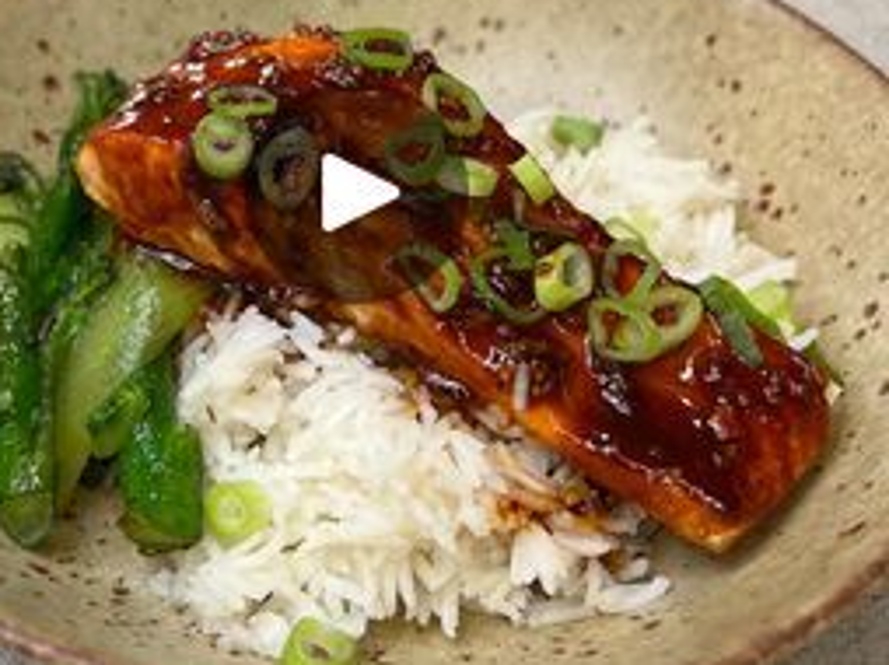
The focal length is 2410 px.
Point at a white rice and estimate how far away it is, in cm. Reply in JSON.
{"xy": [428, 463], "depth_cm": 45.1}
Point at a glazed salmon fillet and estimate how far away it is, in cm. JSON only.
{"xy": [491, 323], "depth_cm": 45.2}
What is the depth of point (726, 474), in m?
0.434
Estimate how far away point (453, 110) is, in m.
0.469
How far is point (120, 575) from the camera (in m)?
0.451
